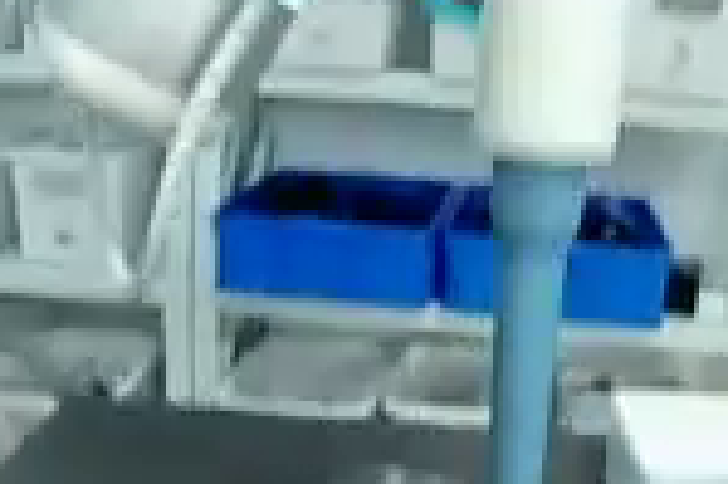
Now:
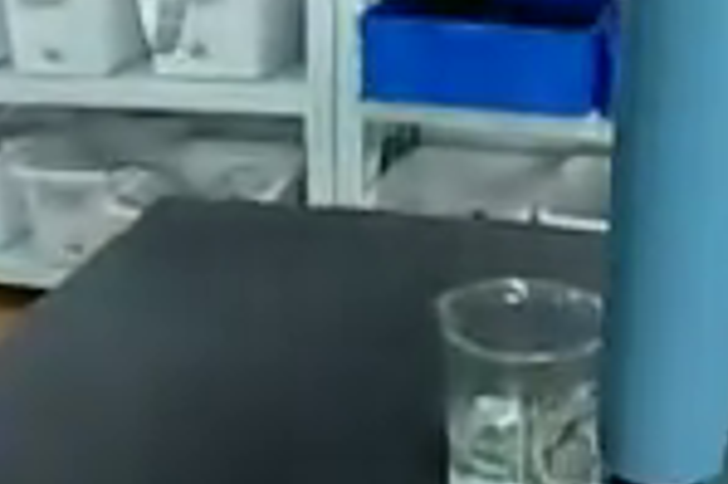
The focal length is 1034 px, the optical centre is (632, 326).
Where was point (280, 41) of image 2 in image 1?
[137, 230]
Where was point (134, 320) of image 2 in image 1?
out of view
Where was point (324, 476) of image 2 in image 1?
out of view
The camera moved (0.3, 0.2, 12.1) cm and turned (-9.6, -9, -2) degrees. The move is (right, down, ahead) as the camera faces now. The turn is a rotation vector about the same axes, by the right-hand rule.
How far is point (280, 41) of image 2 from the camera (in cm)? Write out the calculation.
Same point in image 1: (137, 230)
Lens distortion: too large to triangulate
Depth by eye ≈ 186.8 cm
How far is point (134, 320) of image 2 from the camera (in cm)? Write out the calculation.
Same point in image 1: out of view, so can't triangulate
Depth by eye ≈ 52.1 cm
